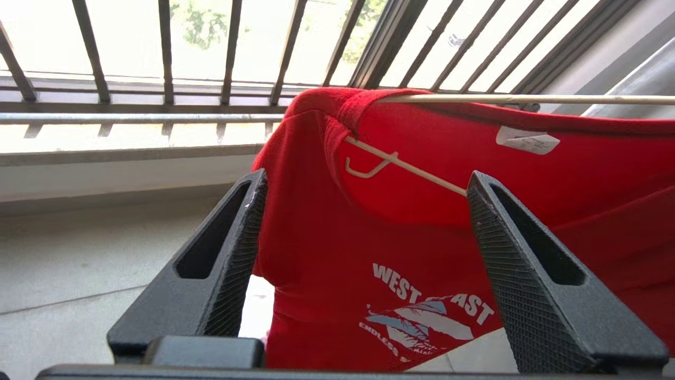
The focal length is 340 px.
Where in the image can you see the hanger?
(405, 165)

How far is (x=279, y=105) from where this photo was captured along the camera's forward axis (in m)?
0.972

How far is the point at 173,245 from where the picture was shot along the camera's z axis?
0.960 m

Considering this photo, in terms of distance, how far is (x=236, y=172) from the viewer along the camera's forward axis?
99.9 centimetres
